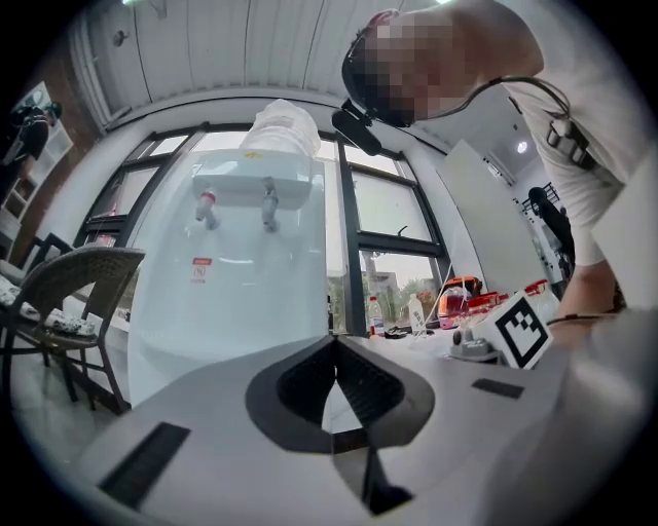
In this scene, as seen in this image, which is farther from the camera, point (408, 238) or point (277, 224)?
point (408, 238)

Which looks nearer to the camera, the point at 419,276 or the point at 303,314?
the point at 303,314

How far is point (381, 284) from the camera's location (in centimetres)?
107.3

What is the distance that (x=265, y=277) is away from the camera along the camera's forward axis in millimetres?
223

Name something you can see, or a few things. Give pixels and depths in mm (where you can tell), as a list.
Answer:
- water dispenser (236, 256)
- chair (73, 298)
- small red-and-white sticker (199, 273): 197 mm
- upturned bottle (281, 125): 404 mm

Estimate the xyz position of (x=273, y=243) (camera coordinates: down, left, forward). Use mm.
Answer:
(-31, 100, 249)

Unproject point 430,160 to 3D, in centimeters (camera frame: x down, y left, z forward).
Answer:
(-119.4, -112.5, 145.1)

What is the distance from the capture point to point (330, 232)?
3.505 ft

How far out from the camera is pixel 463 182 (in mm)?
1039

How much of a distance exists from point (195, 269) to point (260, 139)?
0.410 meters

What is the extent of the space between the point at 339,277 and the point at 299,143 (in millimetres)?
739

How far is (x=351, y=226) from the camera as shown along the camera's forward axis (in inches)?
40.85

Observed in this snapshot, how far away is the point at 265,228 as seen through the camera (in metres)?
0.257

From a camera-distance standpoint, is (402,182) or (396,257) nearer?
(396,257)

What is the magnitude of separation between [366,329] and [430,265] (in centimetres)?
93.3

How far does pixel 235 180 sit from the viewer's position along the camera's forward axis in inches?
9.67

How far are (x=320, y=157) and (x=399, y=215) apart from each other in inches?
38.39

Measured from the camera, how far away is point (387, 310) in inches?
39.96
